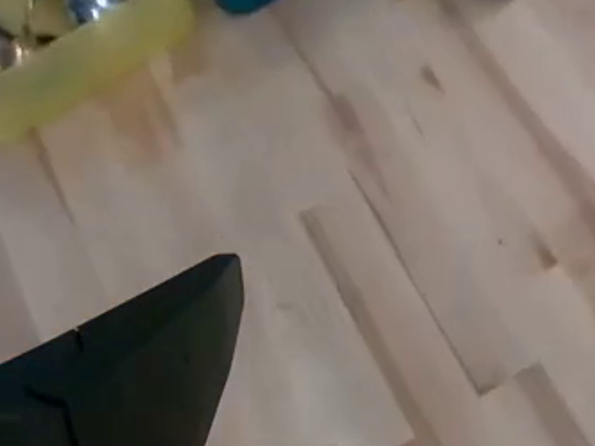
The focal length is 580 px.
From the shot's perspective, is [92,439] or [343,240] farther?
[343,240]

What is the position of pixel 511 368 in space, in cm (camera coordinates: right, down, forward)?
(13.0, 8.8, 34.4)

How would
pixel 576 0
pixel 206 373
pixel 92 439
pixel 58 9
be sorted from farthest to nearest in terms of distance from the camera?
pixel 58 9
pixel 576 0
pixel 206 373
pixel 92 439

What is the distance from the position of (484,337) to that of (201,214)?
0.653ft

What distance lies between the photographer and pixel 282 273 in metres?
0.382

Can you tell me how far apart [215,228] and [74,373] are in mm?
329

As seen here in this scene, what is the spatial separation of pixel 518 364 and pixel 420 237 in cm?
9.9

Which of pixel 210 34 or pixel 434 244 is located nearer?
pixel 434 244

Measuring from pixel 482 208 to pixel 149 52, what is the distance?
0.846ft

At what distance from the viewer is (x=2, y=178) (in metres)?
0.430

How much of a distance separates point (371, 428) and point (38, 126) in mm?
304

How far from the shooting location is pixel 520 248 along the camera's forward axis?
14.18 inches

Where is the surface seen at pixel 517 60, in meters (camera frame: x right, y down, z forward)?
(0.156, -0.116, 0.392)

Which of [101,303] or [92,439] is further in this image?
[101,303]

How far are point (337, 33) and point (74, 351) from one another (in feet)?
1.251

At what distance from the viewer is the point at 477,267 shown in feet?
1.188

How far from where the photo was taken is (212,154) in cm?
41.0

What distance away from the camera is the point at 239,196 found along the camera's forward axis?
400 millimetres

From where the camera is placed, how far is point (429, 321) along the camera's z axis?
359 millimetres

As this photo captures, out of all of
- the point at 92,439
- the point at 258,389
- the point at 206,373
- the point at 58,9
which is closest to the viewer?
the point at 92,439

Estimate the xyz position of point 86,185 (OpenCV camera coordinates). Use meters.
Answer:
(-0.139, -0.026, 0.419)

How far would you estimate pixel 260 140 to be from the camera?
40.7 centimetres

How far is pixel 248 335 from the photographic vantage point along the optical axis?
37.6 centimetres
